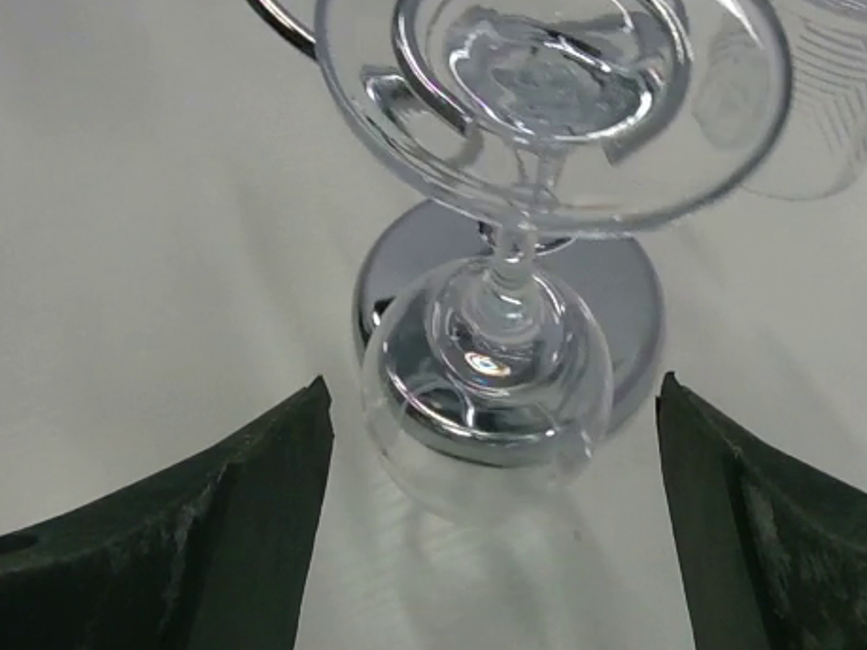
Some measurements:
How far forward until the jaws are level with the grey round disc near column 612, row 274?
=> 15.6 cm from the fingertips.
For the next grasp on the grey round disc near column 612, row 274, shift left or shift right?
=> The grey round disc near column 612, row 274? right.
